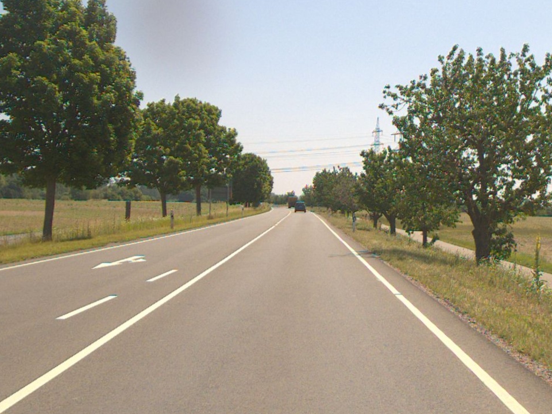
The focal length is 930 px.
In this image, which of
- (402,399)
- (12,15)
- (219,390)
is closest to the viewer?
(402,399)

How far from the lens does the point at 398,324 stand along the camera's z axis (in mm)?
11792

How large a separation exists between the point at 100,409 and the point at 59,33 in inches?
1175

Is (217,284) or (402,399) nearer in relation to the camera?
(402,399)

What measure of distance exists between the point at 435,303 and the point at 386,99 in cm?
1562

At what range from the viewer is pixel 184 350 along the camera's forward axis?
381 inches

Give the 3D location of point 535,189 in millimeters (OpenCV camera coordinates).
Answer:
(7789, -511, 27384)

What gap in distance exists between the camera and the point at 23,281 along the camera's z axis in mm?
17993

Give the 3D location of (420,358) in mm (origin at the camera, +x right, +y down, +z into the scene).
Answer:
(1446, 1446, 9220)

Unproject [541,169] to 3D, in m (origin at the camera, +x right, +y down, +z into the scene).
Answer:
(8.05, -1.07, 27.65)

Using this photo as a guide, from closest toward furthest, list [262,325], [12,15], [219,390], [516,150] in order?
1. [219,390]
2. [262,325]
3. [516,150]
4. [12,15]

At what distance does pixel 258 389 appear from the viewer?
781 cm

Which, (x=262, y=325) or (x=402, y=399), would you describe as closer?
(x=402, y=399)

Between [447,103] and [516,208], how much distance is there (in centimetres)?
472

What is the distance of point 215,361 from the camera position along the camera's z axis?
358 inches

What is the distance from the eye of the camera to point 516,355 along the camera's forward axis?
936 cm

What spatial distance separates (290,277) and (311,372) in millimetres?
10709

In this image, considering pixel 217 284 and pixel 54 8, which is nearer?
pixel 217 284

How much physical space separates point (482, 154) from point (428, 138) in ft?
6.29

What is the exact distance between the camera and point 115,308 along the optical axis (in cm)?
1347

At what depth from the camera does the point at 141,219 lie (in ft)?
161

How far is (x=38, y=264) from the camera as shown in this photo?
22.5 m

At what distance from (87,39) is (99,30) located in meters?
1.86
